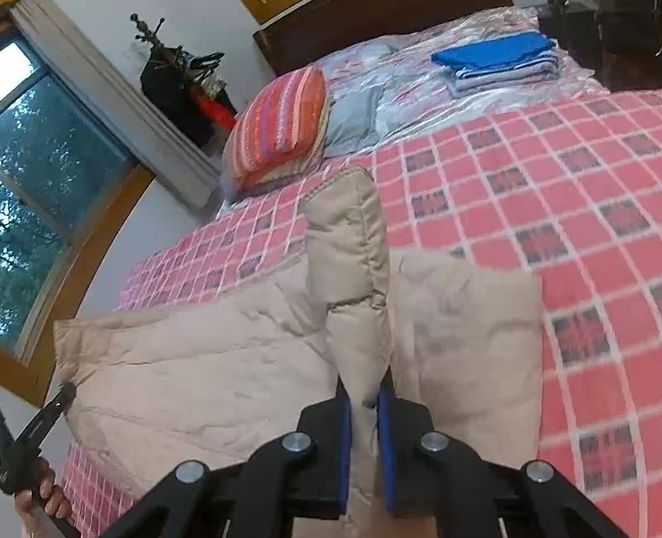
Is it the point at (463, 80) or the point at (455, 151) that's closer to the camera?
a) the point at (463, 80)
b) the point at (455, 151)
b
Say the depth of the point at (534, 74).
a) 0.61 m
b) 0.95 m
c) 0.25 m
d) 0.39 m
b
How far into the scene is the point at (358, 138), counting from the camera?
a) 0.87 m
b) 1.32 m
b
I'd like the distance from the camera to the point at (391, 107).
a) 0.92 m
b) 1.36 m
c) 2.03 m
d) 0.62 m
b
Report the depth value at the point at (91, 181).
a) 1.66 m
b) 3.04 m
a
